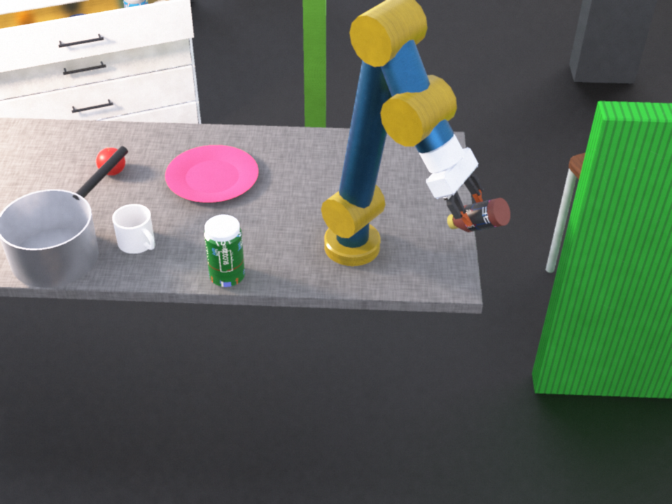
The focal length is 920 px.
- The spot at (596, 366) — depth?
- 8.5 ft
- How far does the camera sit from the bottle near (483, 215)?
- 5.7 ft
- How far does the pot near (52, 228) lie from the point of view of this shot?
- 7.0 ft
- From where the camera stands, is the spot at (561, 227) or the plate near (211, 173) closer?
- the plate near (211, 173)
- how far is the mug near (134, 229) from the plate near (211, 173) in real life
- 1.1 ft
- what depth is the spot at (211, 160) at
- 7.6 ft
